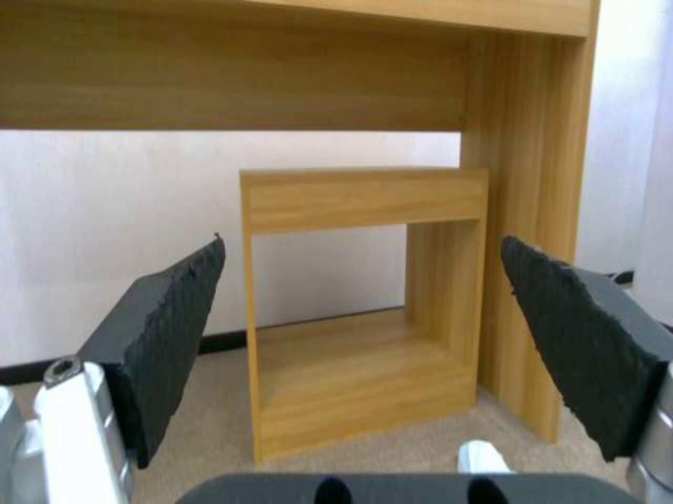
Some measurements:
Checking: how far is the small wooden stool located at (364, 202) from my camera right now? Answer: Around 0.697 metres
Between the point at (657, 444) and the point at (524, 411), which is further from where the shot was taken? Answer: The point at (524, 411)
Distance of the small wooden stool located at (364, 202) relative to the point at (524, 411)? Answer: Around 0.542 metres
